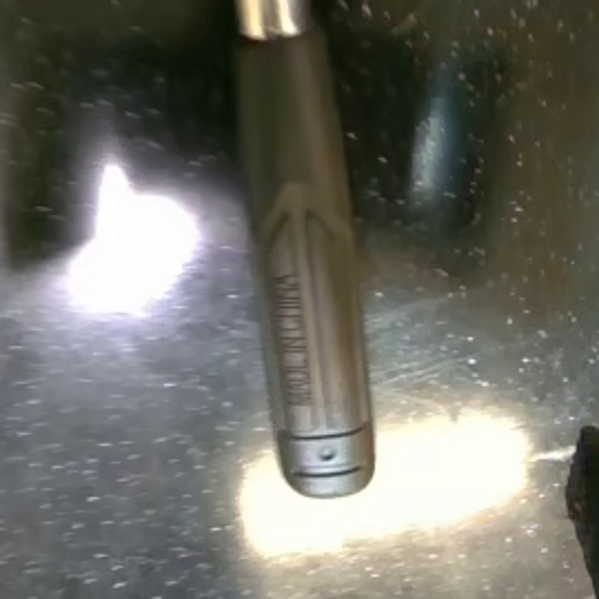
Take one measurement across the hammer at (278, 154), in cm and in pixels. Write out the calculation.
Actual size: about 1.6 cm
Edge pixels: (241, 159), (342, 146)
Size in pixels = sqrt((342 - 241)^2 + (159 - 146)^2) = 102 px
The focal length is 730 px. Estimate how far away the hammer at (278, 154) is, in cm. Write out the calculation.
Depth = focal length * actual size / size in pixels = 730 * 1.6 / 102 = 11.5 cm
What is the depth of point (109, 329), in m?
0.137
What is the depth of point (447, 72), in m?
0.116
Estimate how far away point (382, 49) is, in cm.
11.5
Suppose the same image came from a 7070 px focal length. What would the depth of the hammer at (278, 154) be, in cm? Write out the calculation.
Depth = focal length * actual size / size in pixels = 7070 * 1.6 / 102 = 110.9 cm
